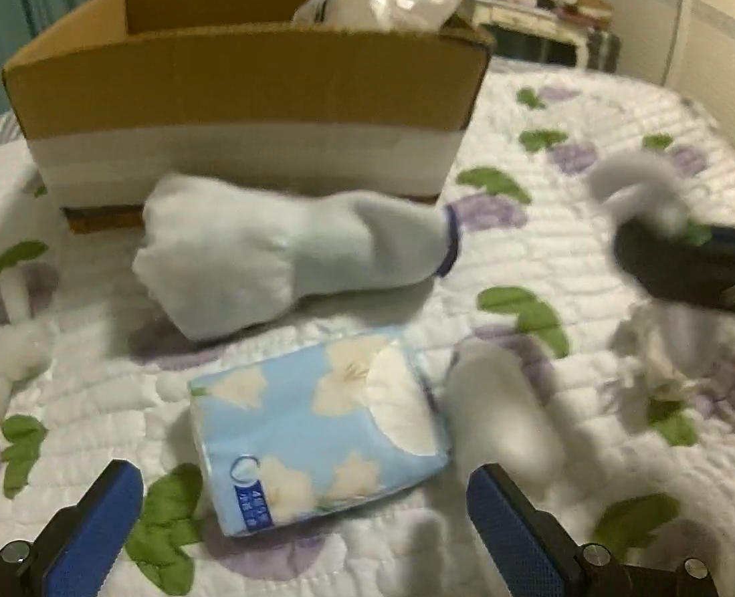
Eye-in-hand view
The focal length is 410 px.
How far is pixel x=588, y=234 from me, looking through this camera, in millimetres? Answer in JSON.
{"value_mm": 242}

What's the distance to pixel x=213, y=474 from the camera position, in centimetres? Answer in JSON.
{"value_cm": 11.0}

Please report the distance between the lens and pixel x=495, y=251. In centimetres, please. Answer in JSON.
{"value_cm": 21.9}

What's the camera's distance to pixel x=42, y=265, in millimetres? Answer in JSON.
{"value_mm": 183}

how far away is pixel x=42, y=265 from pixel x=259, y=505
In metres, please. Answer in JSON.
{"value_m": 0.192}

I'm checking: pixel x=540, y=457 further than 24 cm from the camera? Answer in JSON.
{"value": false}

